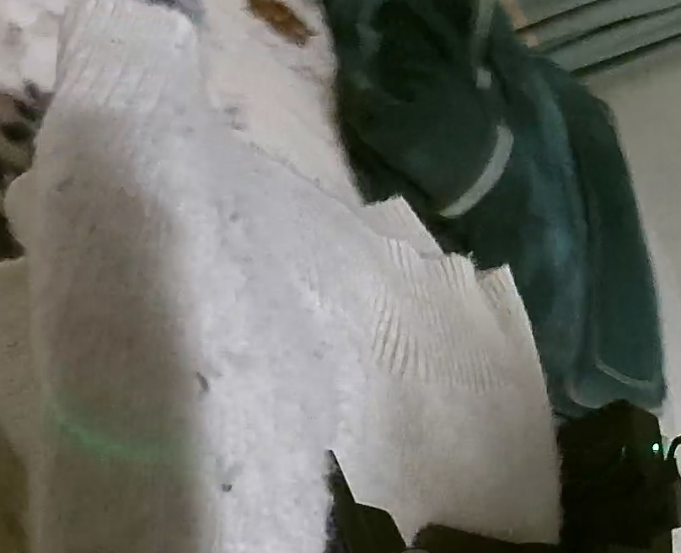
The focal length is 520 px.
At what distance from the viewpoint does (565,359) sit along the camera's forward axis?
0.708 meters

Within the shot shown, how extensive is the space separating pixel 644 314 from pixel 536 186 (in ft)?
1.516

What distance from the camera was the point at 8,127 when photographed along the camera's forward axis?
6.71 inches

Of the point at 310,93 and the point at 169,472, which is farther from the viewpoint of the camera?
the point at 310,93

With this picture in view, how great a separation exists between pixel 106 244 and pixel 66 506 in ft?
0.161

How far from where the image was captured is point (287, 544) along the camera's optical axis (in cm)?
8.4

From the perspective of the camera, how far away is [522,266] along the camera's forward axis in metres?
0.601

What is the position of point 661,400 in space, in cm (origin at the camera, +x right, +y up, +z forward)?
(66.9, -22.5, 88.7)

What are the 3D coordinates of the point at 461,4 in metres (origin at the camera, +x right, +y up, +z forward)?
(0.172, 0.350, 0.596)

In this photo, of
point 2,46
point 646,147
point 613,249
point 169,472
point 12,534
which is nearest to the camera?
point 169,472

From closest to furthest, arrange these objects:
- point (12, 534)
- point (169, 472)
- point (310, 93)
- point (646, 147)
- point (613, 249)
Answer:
point (169, 472) < point (12, 534) < point (310, 93) < point (613, 249) < point (646, 147)

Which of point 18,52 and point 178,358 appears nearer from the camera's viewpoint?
point 178,358

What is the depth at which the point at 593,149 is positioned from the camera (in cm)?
93.4

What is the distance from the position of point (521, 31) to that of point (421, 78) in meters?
1.089

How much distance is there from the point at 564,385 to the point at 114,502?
0.776 m

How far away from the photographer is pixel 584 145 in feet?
3.056

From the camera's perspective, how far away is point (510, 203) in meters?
0.554

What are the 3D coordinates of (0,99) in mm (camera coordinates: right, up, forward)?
(-134, 78, 169)

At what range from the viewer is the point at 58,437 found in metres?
0.072

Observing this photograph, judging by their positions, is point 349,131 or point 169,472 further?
point 349,131

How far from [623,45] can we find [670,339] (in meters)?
0.928

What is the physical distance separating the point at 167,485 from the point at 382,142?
1.538 ft

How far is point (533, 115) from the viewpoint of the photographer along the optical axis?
1.987 ft
